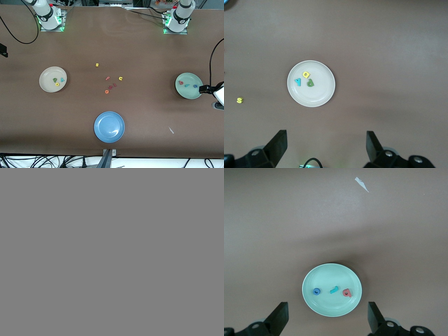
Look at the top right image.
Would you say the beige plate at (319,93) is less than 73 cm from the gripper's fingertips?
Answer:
yes
